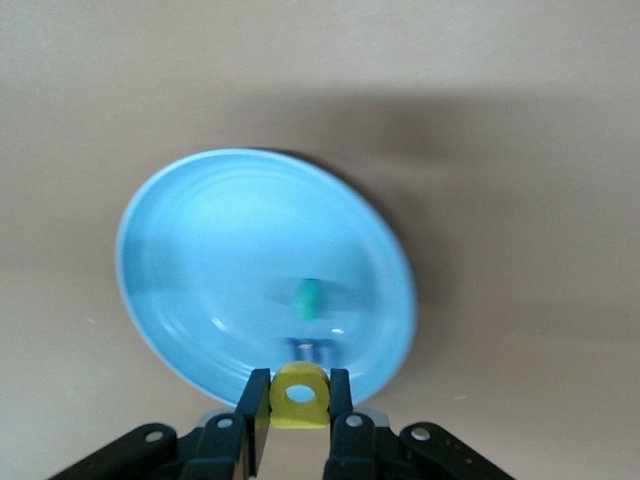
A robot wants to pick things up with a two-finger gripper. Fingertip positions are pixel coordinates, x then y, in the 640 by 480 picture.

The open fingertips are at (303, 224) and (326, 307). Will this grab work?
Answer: No

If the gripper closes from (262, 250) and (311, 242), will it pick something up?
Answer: No

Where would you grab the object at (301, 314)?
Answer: [[286, 300], [333, 295]]

